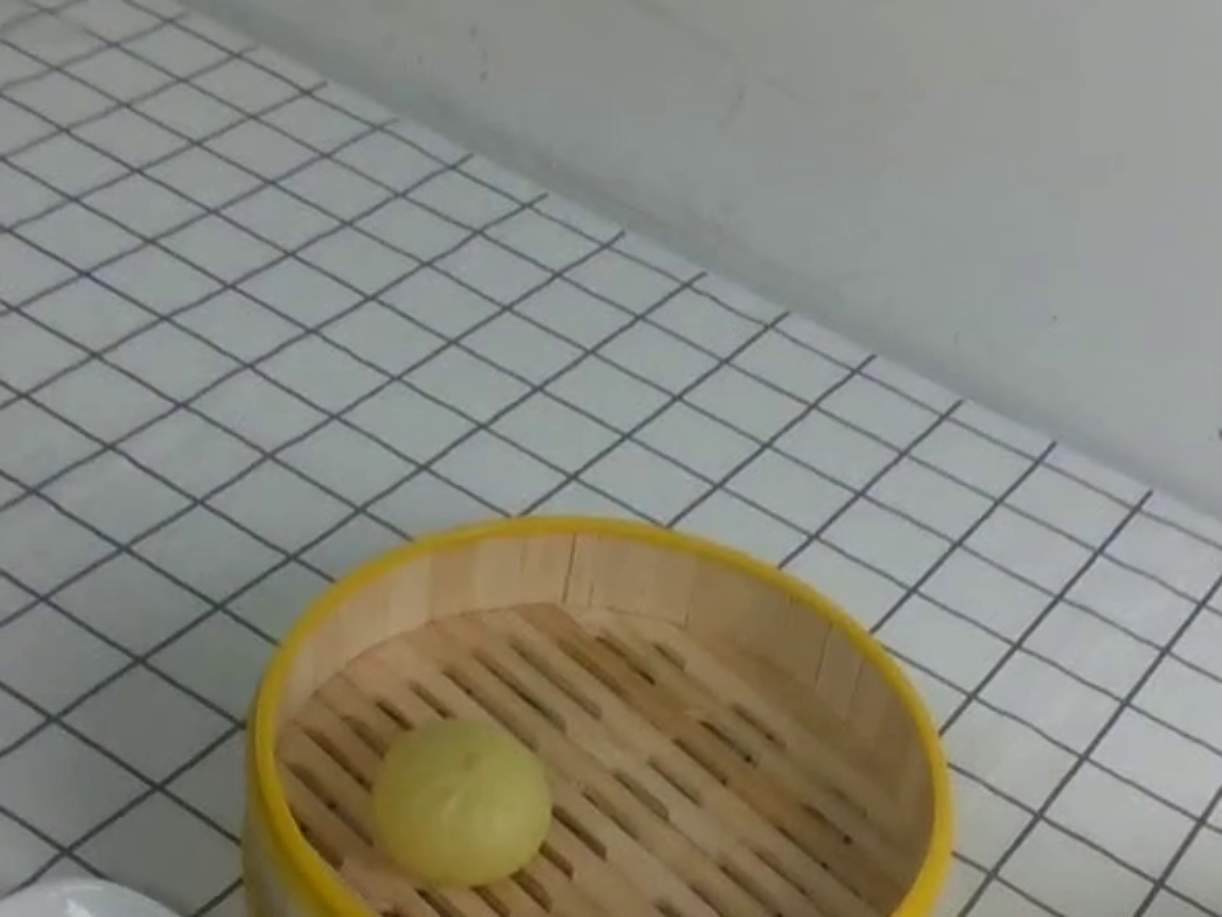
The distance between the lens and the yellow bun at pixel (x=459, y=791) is 57.1 centimeters.
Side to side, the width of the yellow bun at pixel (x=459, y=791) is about 5.4 centimeters.
